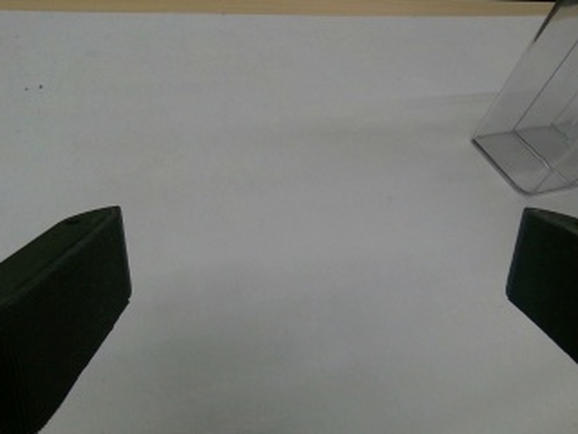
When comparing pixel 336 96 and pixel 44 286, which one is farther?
pixel 336 96

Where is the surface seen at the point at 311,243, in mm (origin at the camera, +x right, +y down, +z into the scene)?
(12, 13, 202)

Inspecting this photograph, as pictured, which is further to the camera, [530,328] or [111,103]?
[111,103]

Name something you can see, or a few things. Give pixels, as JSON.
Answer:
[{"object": "clear holder", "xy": [569, 116]}]

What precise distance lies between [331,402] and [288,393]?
0.057 feet

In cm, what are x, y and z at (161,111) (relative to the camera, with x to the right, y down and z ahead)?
(-8.1, -6.7, 24.9)

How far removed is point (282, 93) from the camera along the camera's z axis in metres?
0.283

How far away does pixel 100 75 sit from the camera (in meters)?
0.262

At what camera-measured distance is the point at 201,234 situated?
0.195 metres

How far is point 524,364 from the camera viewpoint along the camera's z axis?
0.177 meters

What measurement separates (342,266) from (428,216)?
0.226 ft

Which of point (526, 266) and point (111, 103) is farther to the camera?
point (111, 103)

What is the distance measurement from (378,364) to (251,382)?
54 millimetres

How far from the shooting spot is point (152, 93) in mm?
259

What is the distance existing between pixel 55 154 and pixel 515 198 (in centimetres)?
27.6

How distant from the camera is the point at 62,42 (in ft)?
0.914

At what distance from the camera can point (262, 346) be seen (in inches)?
6.45

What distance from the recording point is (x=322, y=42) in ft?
1.120
